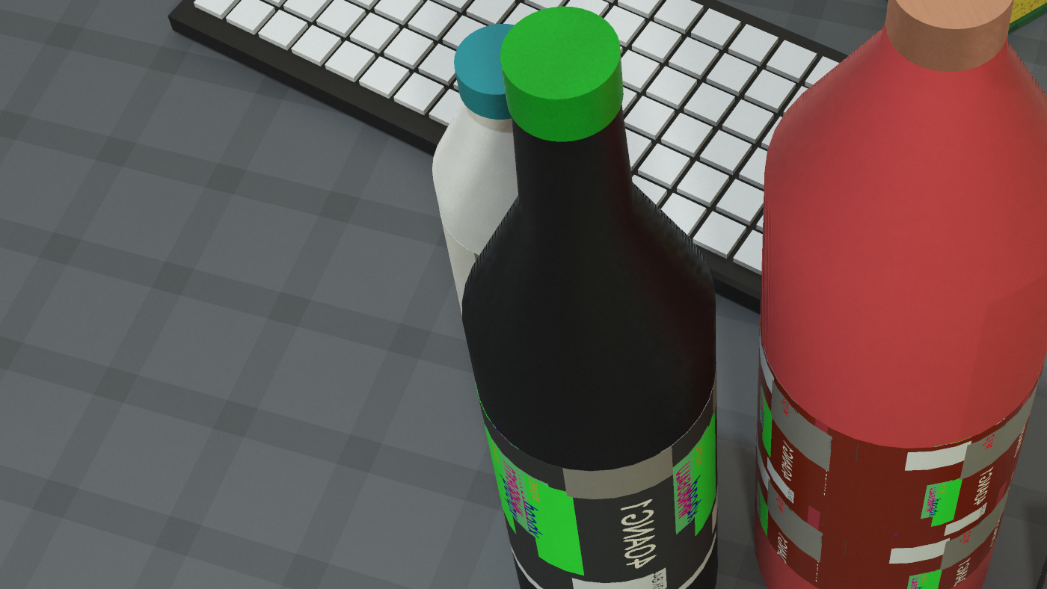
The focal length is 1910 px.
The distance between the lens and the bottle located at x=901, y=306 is 50.6 centimeters.
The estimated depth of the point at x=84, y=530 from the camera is 75.5 centimeters.
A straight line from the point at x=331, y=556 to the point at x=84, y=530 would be 10.1 centimeters long.
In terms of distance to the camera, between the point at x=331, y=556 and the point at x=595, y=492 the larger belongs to the point at x=331, y=556.
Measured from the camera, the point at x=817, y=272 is 51.5 centimeters away.
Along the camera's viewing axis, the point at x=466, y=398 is 77.2 centimeters out.
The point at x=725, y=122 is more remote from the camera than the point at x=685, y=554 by 16.2 centimeters.
